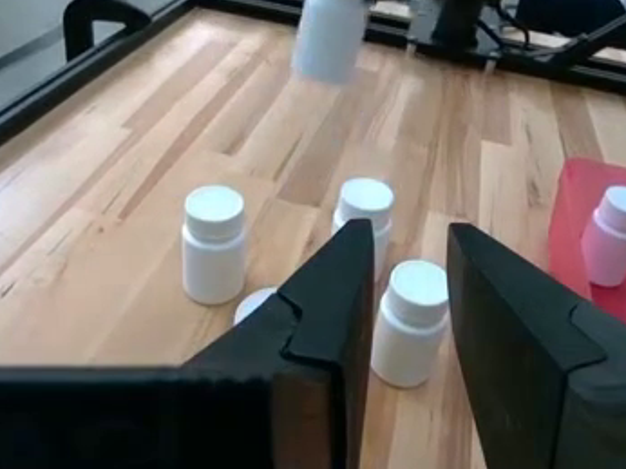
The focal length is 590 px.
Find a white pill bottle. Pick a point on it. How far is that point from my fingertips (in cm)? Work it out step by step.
Where the fingertips would meet: pixel (418, 253), depth ≈ 11.0 cm
White pill bottle: pixel (330, 20), depth ≈ 34.9 cm
Forward = object depth - fingertip depth = 34.9 - 11.0 = 23.9 cm
Right of the fingertips ≈ -3.0 cm
Down from the fingertips ≈ -9.7 cm
Distance = √(forward² + right² + down²) = √(23.9² + (-3.0)² + (-9.7)²) = 26.0 cm
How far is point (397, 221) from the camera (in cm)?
48.4
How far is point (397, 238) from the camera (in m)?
0.466
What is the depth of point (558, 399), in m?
0.065
